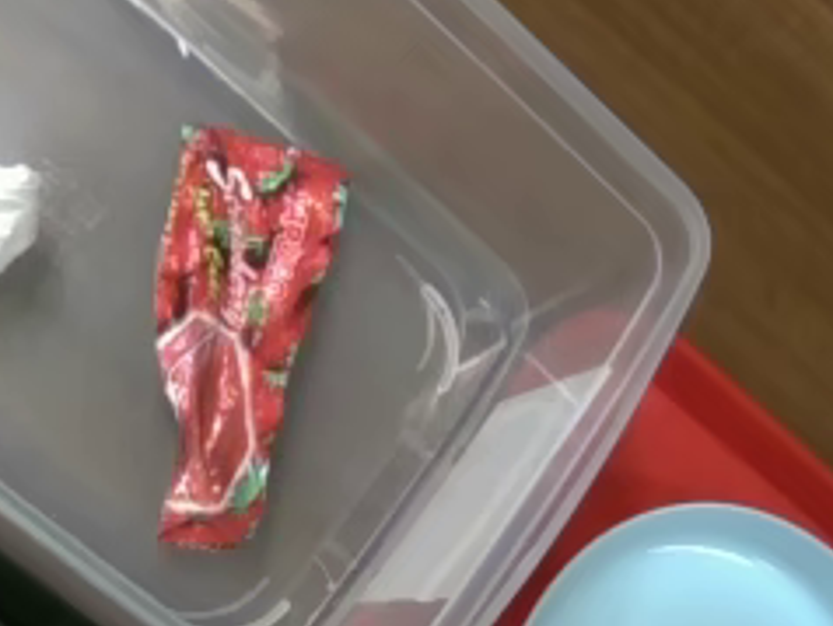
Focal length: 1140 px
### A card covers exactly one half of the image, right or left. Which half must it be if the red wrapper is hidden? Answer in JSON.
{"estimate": "left"}

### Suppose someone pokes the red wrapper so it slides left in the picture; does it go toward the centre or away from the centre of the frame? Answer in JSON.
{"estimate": "away from the centre"}

